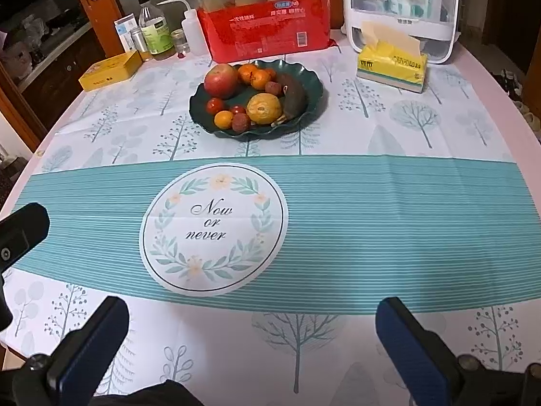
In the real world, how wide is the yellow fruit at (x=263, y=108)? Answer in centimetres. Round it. Close to 5 cm.
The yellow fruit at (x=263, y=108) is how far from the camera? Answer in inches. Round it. Its depth is about 17 in.
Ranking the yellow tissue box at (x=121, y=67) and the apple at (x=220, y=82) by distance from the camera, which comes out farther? The farther one is the yellow tissue box.
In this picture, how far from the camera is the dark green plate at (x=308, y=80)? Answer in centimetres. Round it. The camera is 50 cm from the dark green plate at (x=308, y=80).
